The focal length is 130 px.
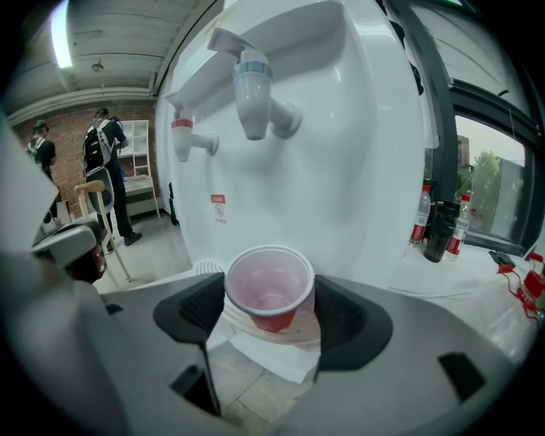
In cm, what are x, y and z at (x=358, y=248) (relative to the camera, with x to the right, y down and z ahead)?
(6.2, 2.5, 8.2)

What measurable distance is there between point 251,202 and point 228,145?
7.4cm

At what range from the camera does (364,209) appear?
0.243ft

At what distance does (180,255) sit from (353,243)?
1252 mm

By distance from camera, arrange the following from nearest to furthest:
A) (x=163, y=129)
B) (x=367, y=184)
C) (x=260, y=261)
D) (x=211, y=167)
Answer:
(x=367, y=184)
(x=260, y=261)
(x=211, y=167)
(x=163, y=129)

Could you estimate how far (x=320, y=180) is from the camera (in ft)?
0.308

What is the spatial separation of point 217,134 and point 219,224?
0.416 ft

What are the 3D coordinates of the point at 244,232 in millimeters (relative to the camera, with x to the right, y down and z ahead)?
(-35, 23, 159)

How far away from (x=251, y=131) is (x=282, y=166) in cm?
4.7

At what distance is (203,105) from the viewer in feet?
0.432

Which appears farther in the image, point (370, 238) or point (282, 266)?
point (282, 266)

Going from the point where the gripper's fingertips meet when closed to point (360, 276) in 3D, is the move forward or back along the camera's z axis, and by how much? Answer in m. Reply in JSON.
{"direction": "back", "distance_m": 0.024}

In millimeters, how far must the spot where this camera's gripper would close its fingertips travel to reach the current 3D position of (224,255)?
122

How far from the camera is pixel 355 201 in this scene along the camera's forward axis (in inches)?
3.07

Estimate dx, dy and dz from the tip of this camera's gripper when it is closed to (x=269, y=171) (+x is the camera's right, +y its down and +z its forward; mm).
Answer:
(4, -94, 12)

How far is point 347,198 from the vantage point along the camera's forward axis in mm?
82

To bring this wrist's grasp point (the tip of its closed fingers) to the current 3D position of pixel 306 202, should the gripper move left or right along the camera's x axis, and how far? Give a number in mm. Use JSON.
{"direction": "right", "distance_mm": 35}

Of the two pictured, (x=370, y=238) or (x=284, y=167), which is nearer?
(x=370, y=238)

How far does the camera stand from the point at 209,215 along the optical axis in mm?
197

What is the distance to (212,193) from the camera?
0.581ft

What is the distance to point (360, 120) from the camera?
0.062m

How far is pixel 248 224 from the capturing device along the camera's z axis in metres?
0.152

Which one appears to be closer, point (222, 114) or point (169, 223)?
point (222, 114)

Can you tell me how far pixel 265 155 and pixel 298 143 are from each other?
0.035 metres

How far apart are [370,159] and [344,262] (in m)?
0.079

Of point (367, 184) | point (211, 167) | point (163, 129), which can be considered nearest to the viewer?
point (367, 184)

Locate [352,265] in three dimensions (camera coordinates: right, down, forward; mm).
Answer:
(62, 40, 87)
